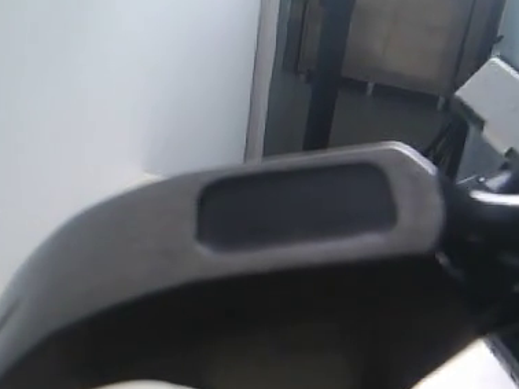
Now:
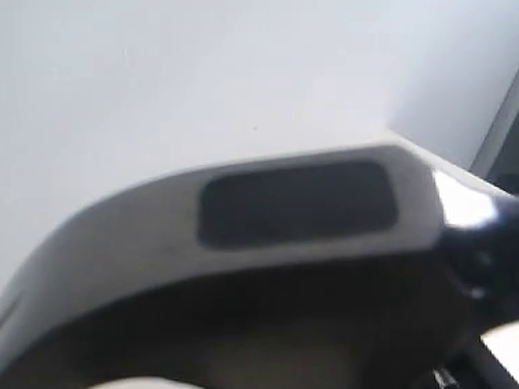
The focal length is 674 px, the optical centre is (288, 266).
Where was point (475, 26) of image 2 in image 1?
[195, 53]
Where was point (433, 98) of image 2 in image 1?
[178, 126]
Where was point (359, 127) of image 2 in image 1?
[111, 172]
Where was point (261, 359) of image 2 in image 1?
moved
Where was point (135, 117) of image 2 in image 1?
out of view
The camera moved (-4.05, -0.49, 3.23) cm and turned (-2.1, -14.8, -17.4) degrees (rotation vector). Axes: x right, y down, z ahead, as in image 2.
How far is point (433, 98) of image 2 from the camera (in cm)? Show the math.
In image 1: (178, 126)
Lens distortion: small
Corrected for the turn = (178, 126) rotated by (2.1, 14.8, 17.4) degrees = (402, 100)
Shift in x = 402 − 433 = -31 px
Pixels from centre = 402 − 288 = 114 px
Depth = (focal length × move right − pixels from centre × move ahead) / shift = (674 × (-4.05) − 114 × 3.23) / (-31) = (-2729.7 − 368.22) / (-31) = -3097.92 / (-31) = 99.9 cm
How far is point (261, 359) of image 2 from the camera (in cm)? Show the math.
In image 1: it moved, so can't triangulate
Estimated depth ≈ 7.5 cm
